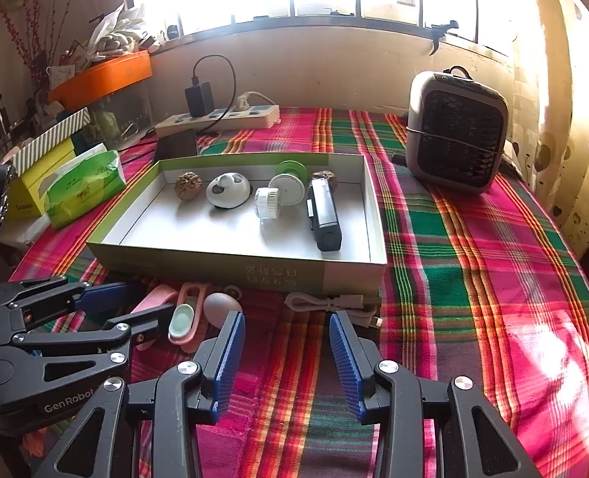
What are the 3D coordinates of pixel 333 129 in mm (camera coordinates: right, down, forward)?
(66, -186, 409)

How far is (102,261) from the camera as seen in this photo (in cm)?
18.6

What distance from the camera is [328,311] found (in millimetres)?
164

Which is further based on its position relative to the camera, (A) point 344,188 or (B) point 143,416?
(A) point 344,188

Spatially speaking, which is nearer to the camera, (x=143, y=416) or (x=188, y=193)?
(x=143, y=416)

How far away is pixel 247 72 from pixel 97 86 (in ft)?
1.12

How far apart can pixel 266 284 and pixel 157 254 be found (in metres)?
0.08

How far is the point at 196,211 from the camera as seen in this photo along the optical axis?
9.87 inches

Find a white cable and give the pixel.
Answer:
[329,305]

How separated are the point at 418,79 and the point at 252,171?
0.21 metres

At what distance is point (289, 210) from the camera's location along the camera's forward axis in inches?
9.53

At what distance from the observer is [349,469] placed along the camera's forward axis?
91mm

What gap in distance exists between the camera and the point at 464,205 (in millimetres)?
245

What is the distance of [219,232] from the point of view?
22.4 cm

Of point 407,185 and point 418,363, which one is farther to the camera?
point 407,185

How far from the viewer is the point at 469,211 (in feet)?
0.78

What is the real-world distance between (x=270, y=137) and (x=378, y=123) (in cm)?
21.2

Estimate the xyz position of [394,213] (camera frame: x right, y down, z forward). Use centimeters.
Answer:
(9.7, -2.5, 23.7)
